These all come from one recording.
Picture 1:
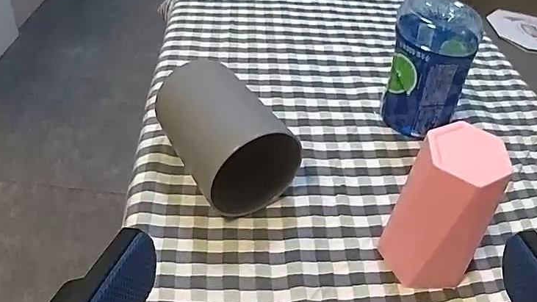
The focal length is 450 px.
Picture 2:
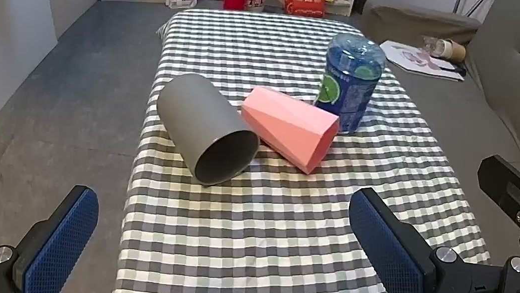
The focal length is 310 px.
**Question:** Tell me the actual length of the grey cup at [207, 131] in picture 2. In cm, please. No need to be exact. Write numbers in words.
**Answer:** Twelve centimetres.

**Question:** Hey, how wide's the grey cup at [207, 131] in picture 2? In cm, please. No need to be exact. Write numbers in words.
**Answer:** Seven centimetres.

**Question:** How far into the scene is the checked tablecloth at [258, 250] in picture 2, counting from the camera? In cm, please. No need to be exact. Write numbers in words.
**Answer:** Twenty-five centimetres.

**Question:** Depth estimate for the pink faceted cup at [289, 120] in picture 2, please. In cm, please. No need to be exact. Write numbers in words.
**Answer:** Thirty centimetres.

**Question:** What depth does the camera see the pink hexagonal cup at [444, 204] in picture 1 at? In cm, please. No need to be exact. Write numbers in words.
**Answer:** Twenty-four centimetres.

